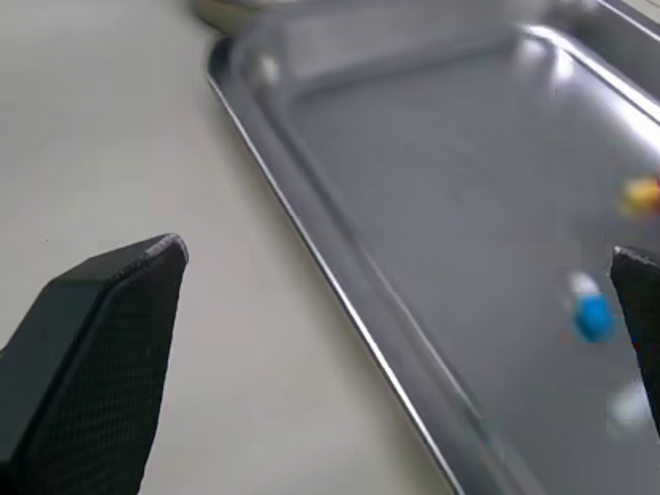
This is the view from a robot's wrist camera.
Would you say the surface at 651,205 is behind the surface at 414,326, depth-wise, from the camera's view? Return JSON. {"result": true}
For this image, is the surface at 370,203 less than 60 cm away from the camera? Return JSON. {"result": true}
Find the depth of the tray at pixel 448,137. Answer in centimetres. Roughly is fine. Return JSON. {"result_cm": 26}
